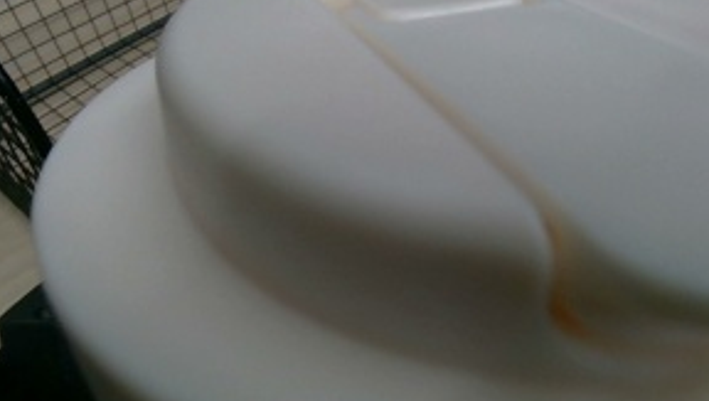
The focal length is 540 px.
distance camera the spot at pixel (62, 89)
Round it. Tell me briefly.

I'd say 33 cm.

distance camera the spot at pixel (87, 6)
Round it. Tell me briefly.

I'd say 39 cm.

distance camera the spot at pixel (107, 35)
Round it. Tell me briefly.

I'd say 37 cm.

distance camera the spot at pixel (30, 89)
Round it. Tell me briefly.

I'd say 33 cm.

distance camera the spot at pixel (107, 72)
Round it. Tell me briefly.

I'd say 34 cm.

distance camera the spot at pixel (87, 28)
Round it. Tell me briefly.

I'd say 37 cm.

How far apart are the spot at pixel (107, 35) and the spot at pixel (30, 89) in real space, point to point? Round it. Tell me briefly.

About 6 cm, straight-line.

Give an estimate of the distance between the spot at pixel (62, 89) and the spot at pixel (87, 6). Round it. Tell me briefly.

I'd say 9 cm.

